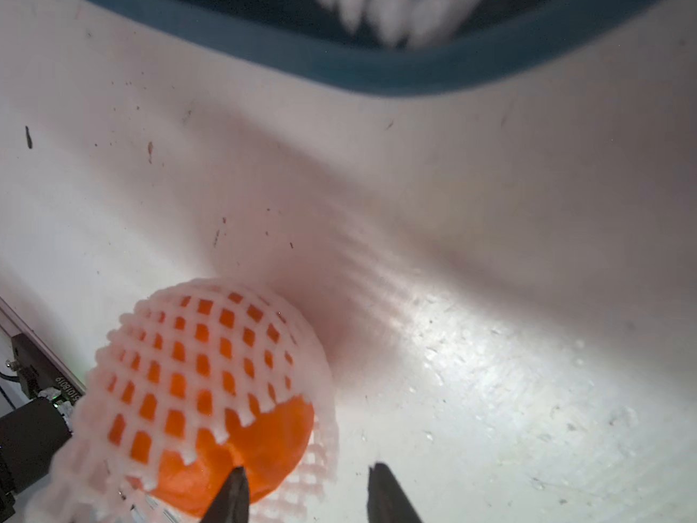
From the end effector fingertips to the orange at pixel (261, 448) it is 3.1 cm.
